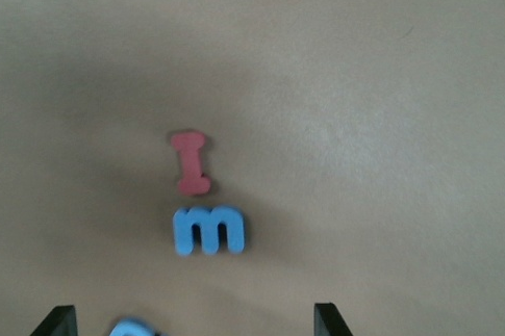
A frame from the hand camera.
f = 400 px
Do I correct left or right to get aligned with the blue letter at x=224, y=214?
right

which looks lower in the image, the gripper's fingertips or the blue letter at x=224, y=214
the gripper's fingertips

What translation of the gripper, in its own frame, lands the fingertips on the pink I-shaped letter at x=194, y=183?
left by 0.4 cm, up by 4.4 cm and forward by 4.9 cm

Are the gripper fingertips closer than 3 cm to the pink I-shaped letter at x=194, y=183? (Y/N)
N

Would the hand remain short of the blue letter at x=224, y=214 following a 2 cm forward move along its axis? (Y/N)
Y

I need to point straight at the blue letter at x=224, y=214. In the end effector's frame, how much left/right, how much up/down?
right by 1.2 cm and up by 2.9 cm

